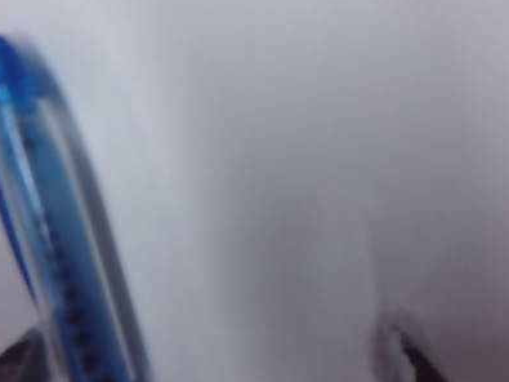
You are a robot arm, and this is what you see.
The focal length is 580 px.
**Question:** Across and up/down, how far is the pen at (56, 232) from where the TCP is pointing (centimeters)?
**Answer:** 2.4 to the left, 1.7 up

